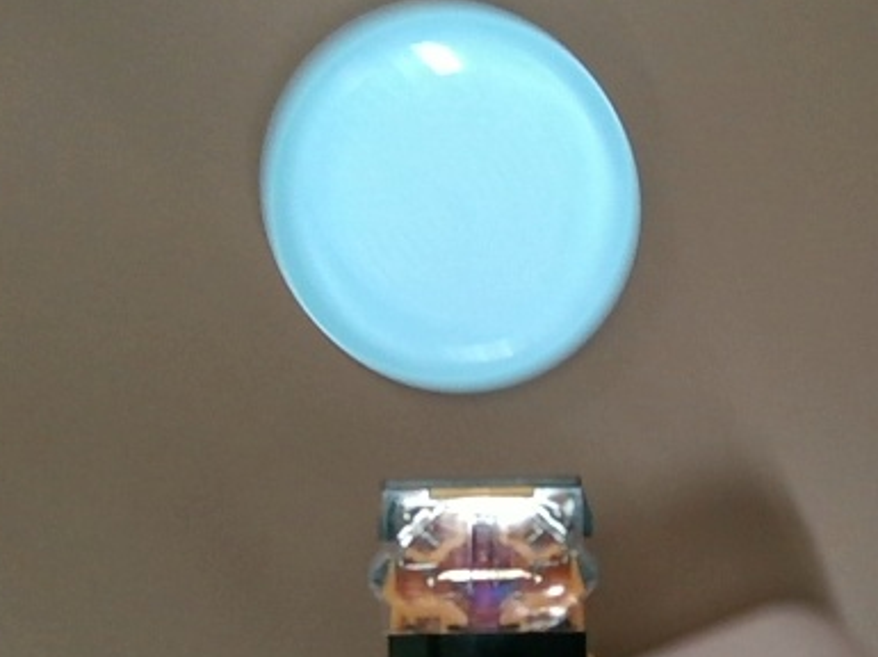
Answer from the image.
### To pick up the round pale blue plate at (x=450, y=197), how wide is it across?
Around 186mm

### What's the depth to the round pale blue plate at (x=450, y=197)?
Around 454mm

